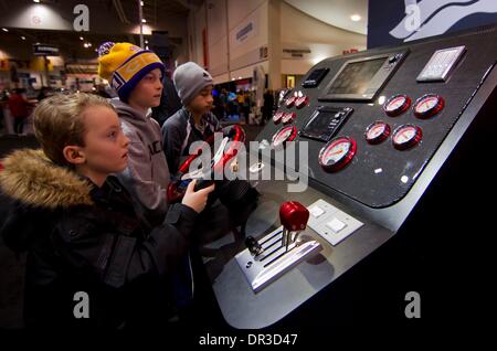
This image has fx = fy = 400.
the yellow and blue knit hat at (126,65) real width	0.7 ft
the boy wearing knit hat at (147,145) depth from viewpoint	5.1 ft
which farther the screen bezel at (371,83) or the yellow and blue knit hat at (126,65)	the yellow and blue knit hat
